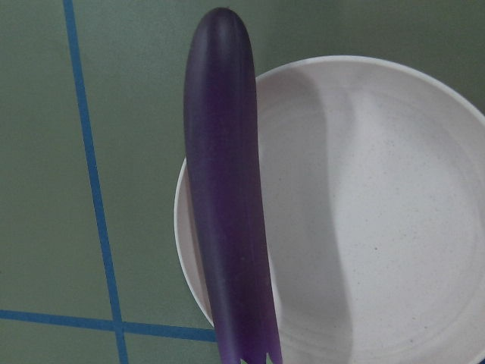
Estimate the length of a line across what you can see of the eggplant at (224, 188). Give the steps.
Physical size ≈ 4.0 cm
Endpoints: (190, 191), (260, 185)
Size in the image = √((260 − 190)² + (191 − 185)²) = 70 px
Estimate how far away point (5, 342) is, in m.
0.39
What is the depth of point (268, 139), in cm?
23.4
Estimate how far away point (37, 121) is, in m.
0.33
